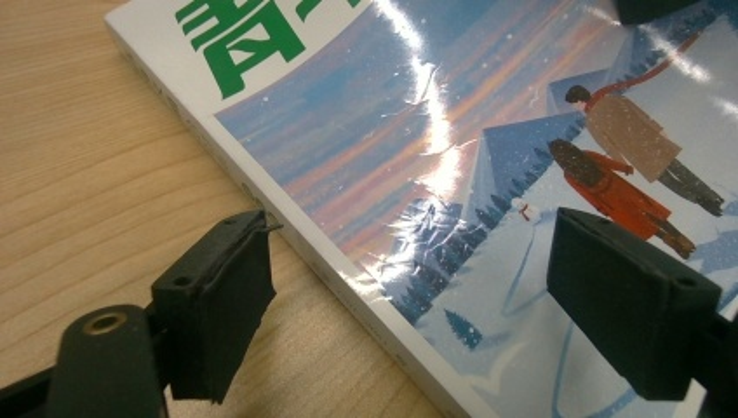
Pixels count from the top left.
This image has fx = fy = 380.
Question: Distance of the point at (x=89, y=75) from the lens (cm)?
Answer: 15.5 centimetres

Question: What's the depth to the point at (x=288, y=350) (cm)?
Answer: 10.8 centimetres

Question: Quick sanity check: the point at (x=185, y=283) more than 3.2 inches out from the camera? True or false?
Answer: False

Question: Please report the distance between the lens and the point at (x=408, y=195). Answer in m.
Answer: 0.115 metres

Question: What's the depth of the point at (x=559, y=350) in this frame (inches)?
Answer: 3.7 inches

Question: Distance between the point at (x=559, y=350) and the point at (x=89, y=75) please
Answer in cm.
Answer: 19.7 centimetres

